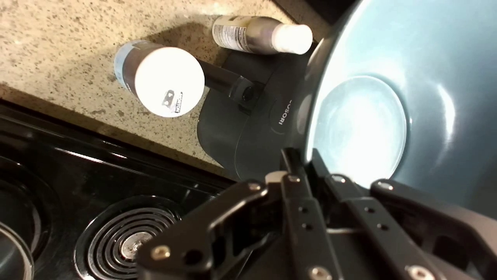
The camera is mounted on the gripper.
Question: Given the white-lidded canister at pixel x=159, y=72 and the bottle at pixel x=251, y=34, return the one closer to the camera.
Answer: white-lidded canister

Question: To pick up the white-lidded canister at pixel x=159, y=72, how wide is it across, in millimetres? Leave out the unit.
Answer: 78

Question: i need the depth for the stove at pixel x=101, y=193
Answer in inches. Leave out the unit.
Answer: 16.9

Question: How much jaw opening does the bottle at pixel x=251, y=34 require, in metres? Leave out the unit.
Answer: 0.049

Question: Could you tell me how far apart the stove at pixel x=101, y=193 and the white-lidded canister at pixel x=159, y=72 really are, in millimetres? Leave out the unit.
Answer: 220

